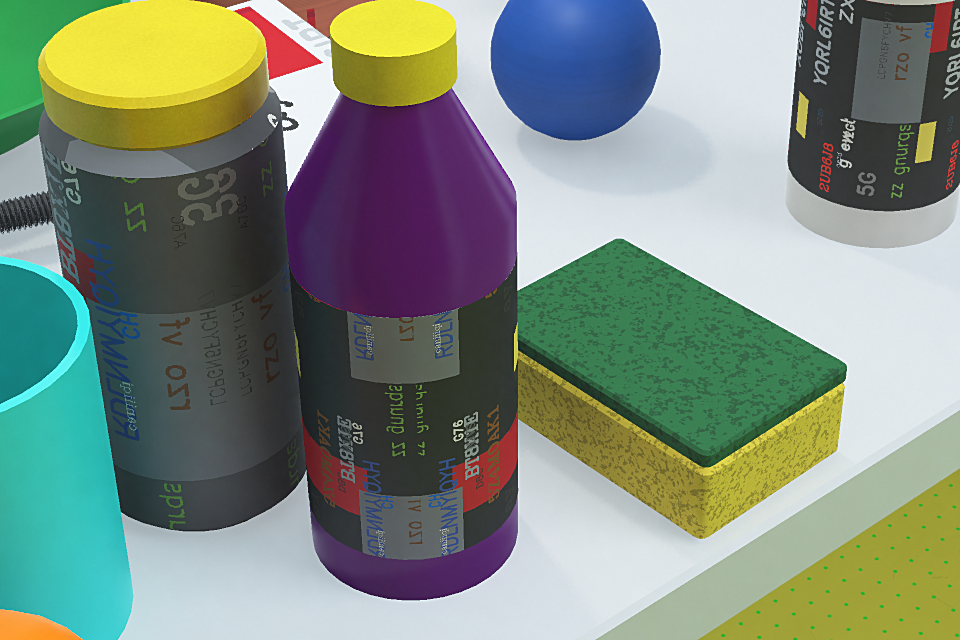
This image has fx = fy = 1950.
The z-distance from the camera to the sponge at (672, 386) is 55 cm.
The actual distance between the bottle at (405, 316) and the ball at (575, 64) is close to 24 cm.
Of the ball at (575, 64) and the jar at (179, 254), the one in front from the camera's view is the jar.
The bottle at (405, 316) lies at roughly 48 cm from the camera.
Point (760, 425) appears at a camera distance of 54 cm.
